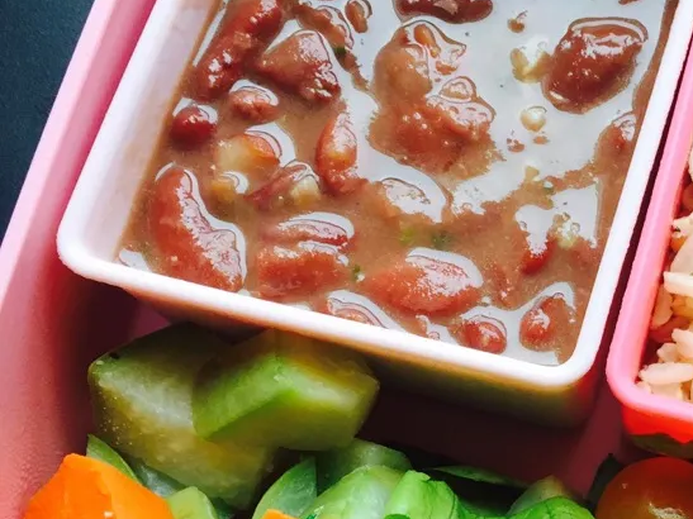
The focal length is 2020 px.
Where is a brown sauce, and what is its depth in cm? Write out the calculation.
Location: (411, 120)
Edges: (129, 223), (669, 22)
Span in pixels = sqrt((669 - 129)^2 + (223 - 22)^2) = 576 px
Physical span ≈ 8.5 cm
Distance = focal length * physical span / span in pixels = 2020 * 8.5 / 576 = 29.8 cm
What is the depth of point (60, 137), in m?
0.294
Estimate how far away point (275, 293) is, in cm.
29.0
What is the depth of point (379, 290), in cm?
29.1
